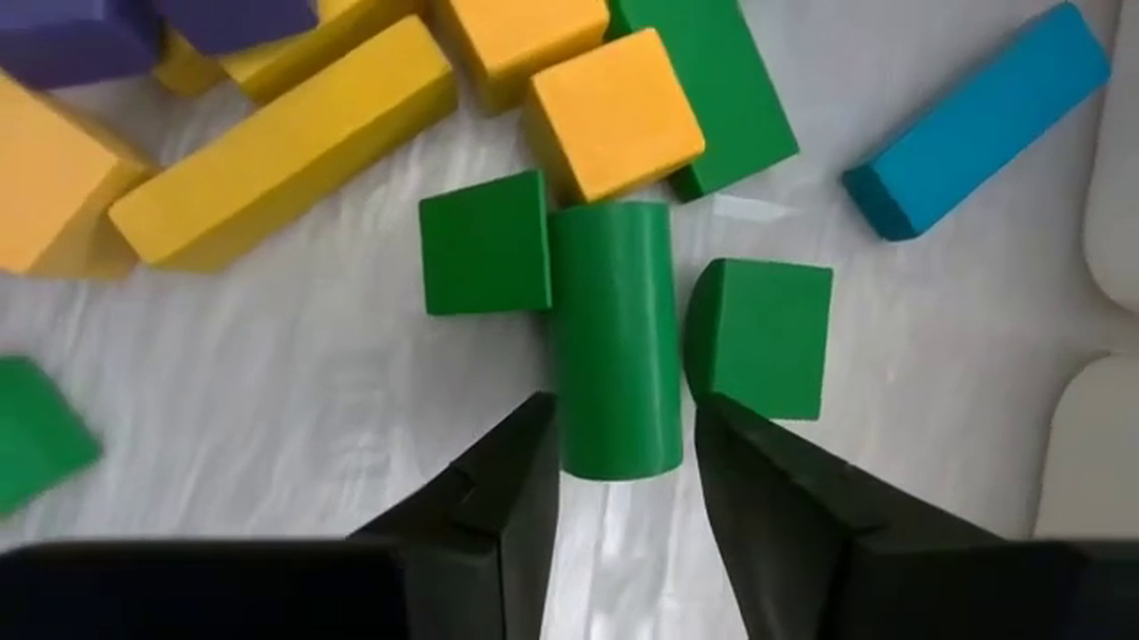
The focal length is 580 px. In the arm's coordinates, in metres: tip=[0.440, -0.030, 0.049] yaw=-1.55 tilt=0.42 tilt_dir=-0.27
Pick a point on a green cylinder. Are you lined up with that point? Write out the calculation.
Green cylinder: pixel (614, 338)
Going straight down, the gripper lands at: (608, 408)
Gap right in the image: about 0.001 m
Gap up in the image: about 0.015 m
Image right, in the arm's axes = (cos(yaw), sin(yaw)) = (cos(-1.55), sin(-1.55)) = (0.021, -1.000)
Image up, in the arm's axes = (-sin(yaw), cos(yaw)) = (1.000, 0.021)
Move = gap right * image right + gap up * image up = 0.001 * (0.021, -1.000) + 0.015 * (1.000, 0.021) = (0.015, -0.001) m
Target = tip + move = (0.440, -0.030) + (0.015, -0.001) = (0.455, -0.031) m
Distance to move = sqrt(0.015^2 + (-0.001)^2) = 0.015 m
Lined up (within 0.02 m)? 0.015 < 0.02, so yes
